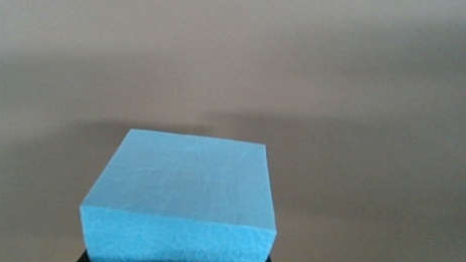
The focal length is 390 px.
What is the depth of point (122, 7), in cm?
20.7
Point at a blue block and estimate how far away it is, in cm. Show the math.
Pixel: (178, 222)
Edges: (85, 241), (273, 241)
Span in pixels = 273 - 85 = 188 px
Physical span ≈ 6.1 cm
Depth = focal length × physical span / span in pixels = 390 × 6.1 / 188 = 12.7 cm
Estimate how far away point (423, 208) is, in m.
0.240
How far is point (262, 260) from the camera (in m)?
0.127
